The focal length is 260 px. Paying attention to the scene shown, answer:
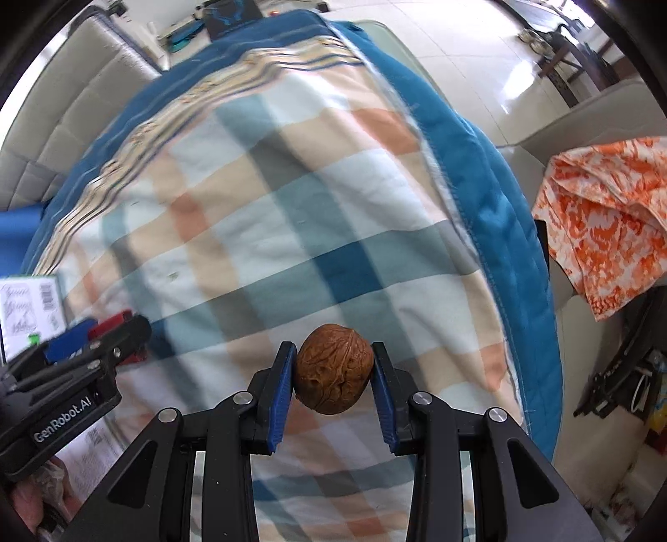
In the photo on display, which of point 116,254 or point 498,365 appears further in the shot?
point 116,254

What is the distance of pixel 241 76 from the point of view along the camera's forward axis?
11.3 cm

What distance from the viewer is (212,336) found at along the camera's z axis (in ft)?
0.487

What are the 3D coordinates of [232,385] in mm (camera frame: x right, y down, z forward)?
(-63, 66, 149)

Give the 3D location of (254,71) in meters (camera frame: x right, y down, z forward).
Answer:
(-0.046, -0.131, 0.112)

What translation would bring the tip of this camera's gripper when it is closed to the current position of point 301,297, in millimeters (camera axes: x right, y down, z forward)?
(-17, -29, 10)

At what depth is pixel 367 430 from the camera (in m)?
0.142

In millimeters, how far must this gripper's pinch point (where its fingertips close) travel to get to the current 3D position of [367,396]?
39

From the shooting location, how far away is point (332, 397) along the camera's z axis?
99mm

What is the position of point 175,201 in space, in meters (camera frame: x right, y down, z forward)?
(-0.100, -0.054, 0.139)

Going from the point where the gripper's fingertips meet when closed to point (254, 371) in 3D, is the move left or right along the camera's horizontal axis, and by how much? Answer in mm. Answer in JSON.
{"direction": "left", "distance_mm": 48}

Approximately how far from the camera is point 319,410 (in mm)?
105

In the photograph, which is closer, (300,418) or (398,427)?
(398,427)

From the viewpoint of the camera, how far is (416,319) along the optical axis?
129mm

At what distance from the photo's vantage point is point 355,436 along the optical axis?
0.471 ft

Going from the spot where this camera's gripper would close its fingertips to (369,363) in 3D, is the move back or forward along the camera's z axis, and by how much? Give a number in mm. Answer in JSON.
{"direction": "back", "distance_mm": 25}

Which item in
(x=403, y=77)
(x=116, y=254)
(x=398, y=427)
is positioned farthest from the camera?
(x=116, y=254)

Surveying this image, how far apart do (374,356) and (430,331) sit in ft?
0.131

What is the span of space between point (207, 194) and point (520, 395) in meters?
0.237

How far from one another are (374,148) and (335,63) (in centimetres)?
6.6

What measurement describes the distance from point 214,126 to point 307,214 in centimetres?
8.3

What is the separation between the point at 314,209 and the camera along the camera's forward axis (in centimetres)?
12.8

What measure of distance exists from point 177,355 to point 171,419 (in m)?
0.109

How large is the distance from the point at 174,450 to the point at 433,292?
12.8 cm

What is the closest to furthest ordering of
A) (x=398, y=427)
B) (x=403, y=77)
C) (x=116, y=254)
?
(x=398, y=427)
(x=403, y=77)
(x=116, y=254)

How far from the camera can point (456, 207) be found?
0.383ft

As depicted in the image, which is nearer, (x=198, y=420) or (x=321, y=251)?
(x=198, y=420)
